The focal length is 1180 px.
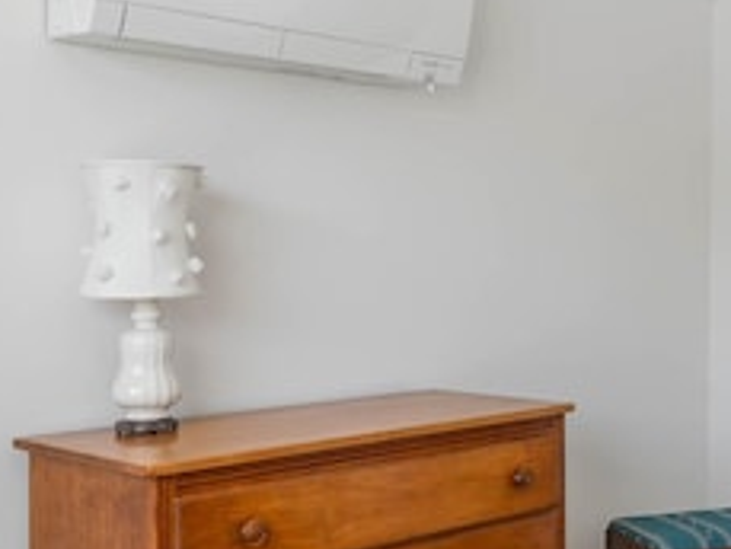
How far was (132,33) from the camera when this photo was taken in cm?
246

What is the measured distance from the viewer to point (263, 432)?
2.43 meters

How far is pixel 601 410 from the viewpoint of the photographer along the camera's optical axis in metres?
3.62

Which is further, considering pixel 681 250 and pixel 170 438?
pixel 681 250

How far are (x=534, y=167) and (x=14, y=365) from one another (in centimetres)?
158

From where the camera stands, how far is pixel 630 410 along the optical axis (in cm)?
370

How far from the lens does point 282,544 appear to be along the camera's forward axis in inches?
89.6

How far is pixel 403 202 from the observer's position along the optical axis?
10.3 ft

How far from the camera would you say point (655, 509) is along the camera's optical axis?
3770mm

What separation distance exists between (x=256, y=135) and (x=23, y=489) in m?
0.92

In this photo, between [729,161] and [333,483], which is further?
[729,161]

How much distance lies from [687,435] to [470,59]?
1.51m

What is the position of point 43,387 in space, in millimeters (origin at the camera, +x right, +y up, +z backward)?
(-623, -228, -2547)

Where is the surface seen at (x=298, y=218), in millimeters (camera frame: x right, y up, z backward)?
(-147, 133, -2932)

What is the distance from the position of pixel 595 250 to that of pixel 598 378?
0.40m

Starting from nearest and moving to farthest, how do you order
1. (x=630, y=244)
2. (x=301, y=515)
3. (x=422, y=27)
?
(x=301, y=515) → (x=422, y=27) → (x=630, y=244)

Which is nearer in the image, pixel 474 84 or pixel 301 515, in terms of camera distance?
pixel 301 515

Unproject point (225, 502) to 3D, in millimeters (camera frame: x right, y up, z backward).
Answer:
(-239, -408, -2201)

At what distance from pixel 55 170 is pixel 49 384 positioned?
16.9 inches

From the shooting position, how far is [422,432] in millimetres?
2479

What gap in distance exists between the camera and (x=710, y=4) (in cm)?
393

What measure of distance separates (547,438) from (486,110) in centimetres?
103

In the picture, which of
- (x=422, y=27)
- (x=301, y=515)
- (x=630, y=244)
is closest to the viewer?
(x=301, y=515)
